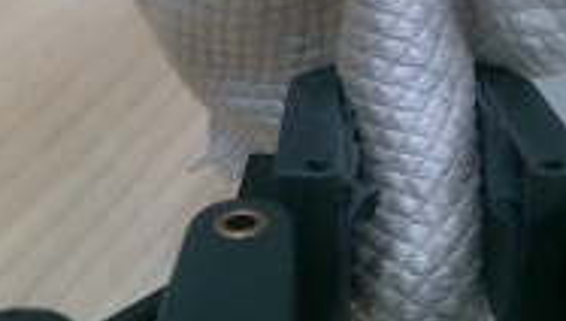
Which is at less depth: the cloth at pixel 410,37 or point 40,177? Going with the cloth at pixel 410,37.
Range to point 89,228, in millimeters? Point 89,228 sits about 184 millimeters away.
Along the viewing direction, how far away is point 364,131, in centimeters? Roughly 8.3 centimeters.
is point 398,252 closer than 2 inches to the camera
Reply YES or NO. NO.
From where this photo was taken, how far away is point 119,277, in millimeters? Point 119,277 sits about 178 millimeters away.
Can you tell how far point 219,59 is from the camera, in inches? I'd estimate 4.4 inches.
